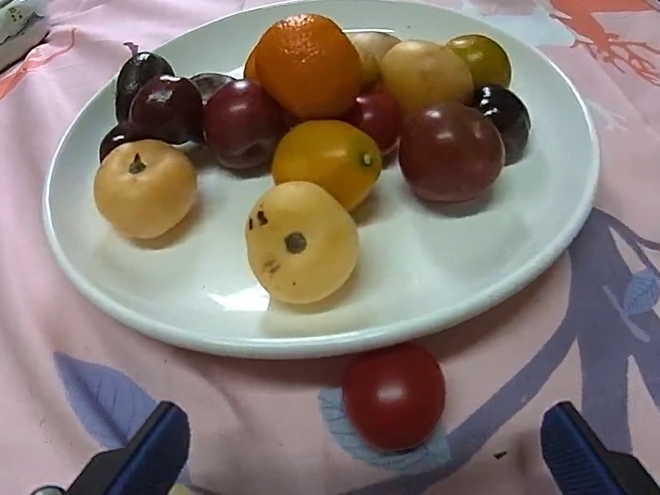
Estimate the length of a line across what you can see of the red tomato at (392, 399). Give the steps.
Actual span ~ 2.9 cm
Opposite edges: (345, 411), (444, 386)
Apparent span = sqrt((444 - 345)**2 + (411 - 386)**2) = 102 px
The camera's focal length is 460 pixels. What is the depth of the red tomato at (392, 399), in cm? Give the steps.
Depth = focal length * actual span / apparent span = 460 * 2.9 / 102 = 13.1 cm
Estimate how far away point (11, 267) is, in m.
0.179
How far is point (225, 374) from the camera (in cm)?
15.0
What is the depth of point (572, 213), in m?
0.146
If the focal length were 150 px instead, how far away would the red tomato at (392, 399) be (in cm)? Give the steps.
Depth = focal length * actual span / apparent span = 150 * 2.9 / 102 = 4.3 cm
